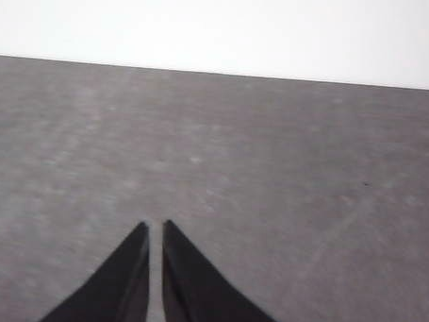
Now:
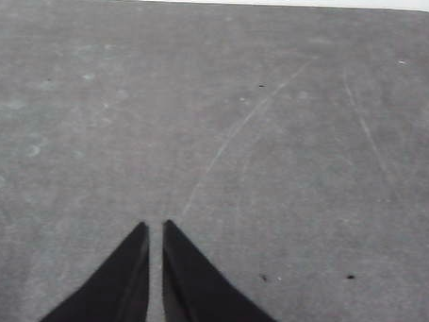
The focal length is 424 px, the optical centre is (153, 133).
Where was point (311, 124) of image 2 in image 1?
[416, 236]
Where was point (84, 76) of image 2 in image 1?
[192, 159]
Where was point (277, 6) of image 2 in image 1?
[393, 87]
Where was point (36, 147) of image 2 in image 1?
hidden
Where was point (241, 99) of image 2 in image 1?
[343, 198]
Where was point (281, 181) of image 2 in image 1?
[377, 300]
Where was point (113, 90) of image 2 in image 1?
[217, 176]
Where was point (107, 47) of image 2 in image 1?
[214, 128]
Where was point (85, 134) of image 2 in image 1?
[189, 222]
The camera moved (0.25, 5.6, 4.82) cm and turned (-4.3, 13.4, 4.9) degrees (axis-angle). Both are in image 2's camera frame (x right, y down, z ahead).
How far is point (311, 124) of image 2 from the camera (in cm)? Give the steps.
Same point in image 1: (416, 236)
Lens distortion: small
Corrected for the turn = (416, 236) rotated by (4.3, -13.4, -4.9) degrees = (297, 178)
Disparity in y = 178 - 124 = 54 px
Pixels from centre = 178 - 133 = 45 px
Depth = (focal length * move down - pixels from centre * move ahead) / disparity = (424 * 5.6 - 45 * 4.82) / 54 = (2374.4 - 216.9) / 54 = 2157.5 / 54 = 40.0 cm
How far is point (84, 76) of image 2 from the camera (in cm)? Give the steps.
Same point in image 1: (192, 159)
Lens distortion: small
Corrected for the turn = (192, 159) rotated by (4.3, -13.4, -4.9) degrees = (93, 128)
Disparity in y = 128 - 76 = 52 px
Pixels from centre = 128 - 133 = -5 px
Depth = (focal length * move down - pixels from centre * move ahead) / disparity = (424 * 5.6 - (-5) * 4.82) / 52 = (2374.4 - (-24.1)) / 52 = 2398.5 / 52 = 46.1 cm
